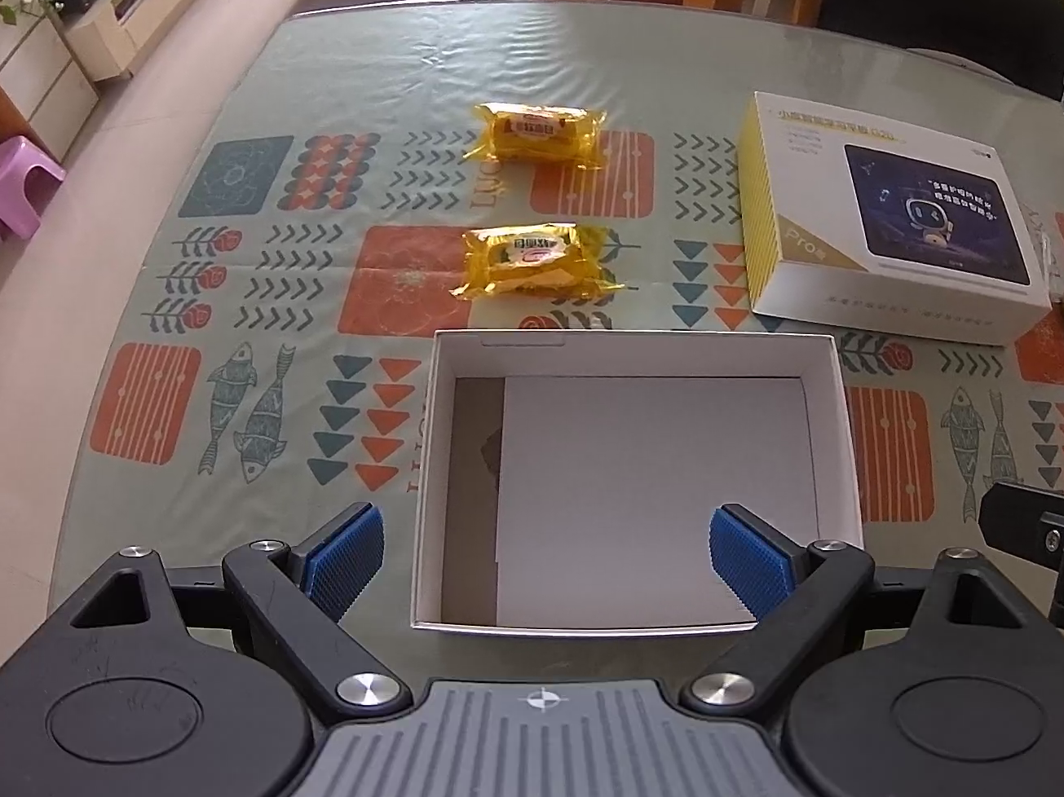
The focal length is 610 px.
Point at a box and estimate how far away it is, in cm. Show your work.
Pixel: (582, 460)
Opposite edges: (636, 634), (637, 331)
Apparent span = sqrt((637 - 636)^2 + (634 - 331)^2) = 303 px
Physical span: about 18.5 cm
Depth = focal length * physical span / apparent span = 610 * 18.5 / 303 = 37.2 cm
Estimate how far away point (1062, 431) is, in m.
0.38
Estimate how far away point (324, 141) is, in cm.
52.3
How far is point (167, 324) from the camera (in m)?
0.45
